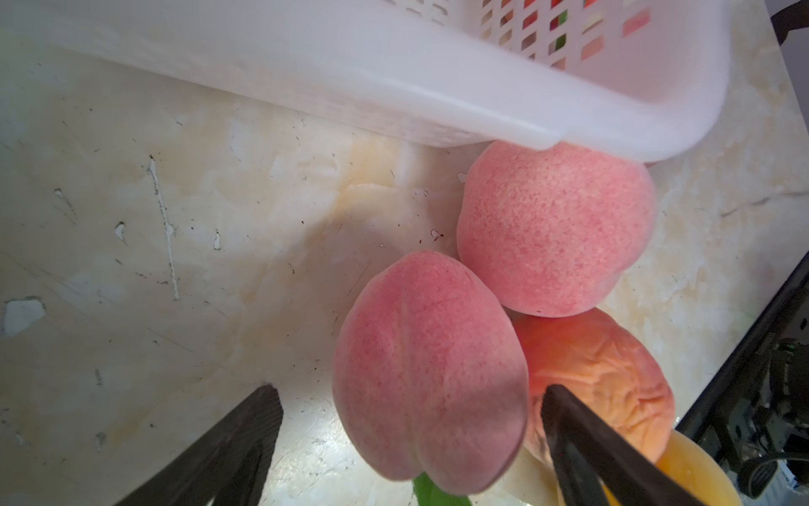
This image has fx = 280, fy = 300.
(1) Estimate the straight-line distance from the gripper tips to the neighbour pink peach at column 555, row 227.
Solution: approx. 0.077 m
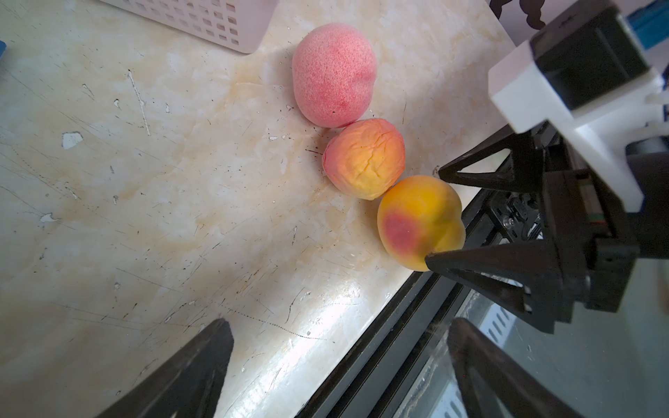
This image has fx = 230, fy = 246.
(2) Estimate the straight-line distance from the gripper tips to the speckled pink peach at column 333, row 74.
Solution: approx. 0.173 m
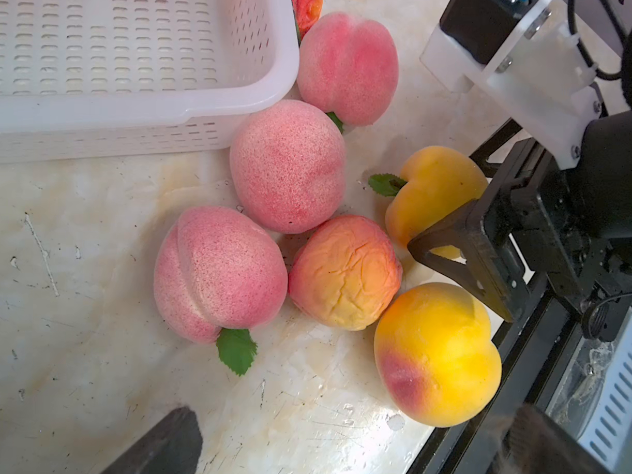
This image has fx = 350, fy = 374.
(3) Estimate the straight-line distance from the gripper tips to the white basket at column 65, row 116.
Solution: approx. 0.169 m
